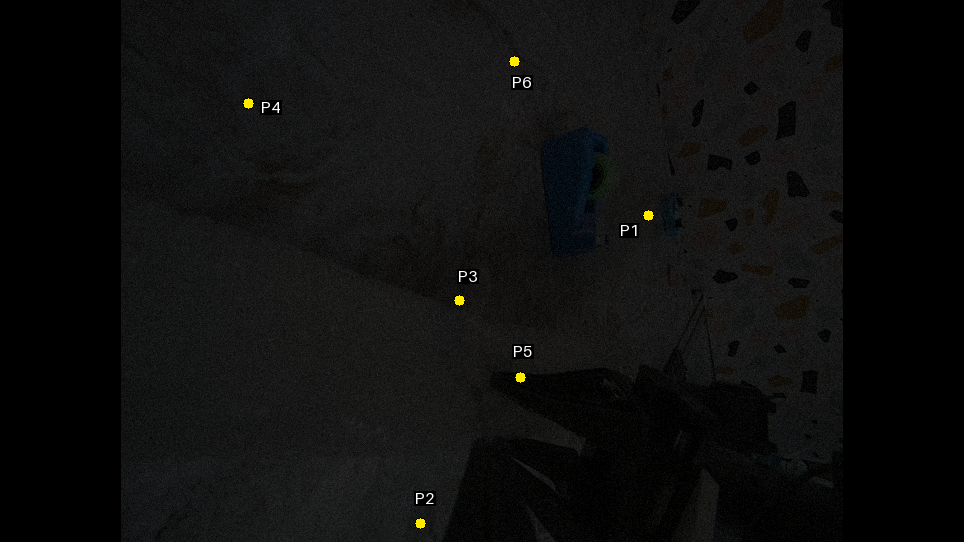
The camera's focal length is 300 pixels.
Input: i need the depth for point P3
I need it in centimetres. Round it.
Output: 25 centimeters
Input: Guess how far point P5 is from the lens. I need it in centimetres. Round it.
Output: 19 centimeters
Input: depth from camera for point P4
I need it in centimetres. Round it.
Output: 17 centimeters
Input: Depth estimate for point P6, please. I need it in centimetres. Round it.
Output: 31 centimeters
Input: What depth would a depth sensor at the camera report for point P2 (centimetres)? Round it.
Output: 21 centimeters
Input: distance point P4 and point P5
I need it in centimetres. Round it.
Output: 21 centimeters
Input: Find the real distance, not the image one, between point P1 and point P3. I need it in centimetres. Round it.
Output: 43 centimeters
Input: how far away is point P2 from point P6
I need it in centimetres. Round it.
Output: 39 centimeters
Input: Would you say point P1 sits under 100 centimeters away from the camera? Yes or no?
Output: Yes
